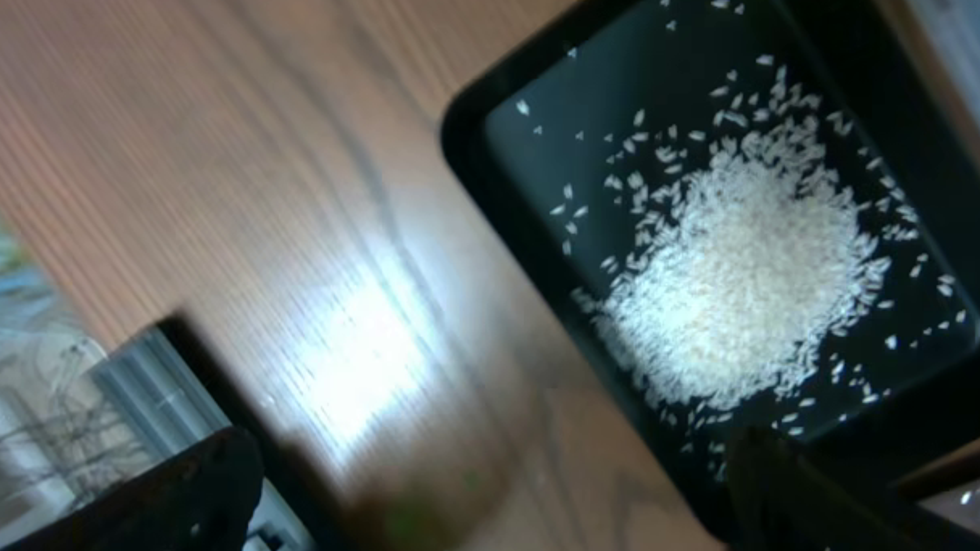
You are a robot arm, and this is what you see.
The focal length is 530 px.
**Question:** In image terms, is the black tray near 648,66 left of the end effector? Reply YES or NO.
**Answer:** NO

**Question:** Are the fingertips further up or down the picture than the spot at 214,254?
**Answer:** Down.

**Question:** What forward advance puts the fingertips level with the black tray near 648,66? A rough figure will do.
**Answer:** Roughly 0.21 meters.

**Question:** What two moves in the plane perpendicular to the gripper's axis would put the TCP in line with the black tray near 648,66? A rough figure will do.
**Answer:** Right by 0.08 meters / up by 0.05 meters.

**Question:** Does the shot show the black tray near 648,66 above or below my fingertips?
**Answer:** Above.

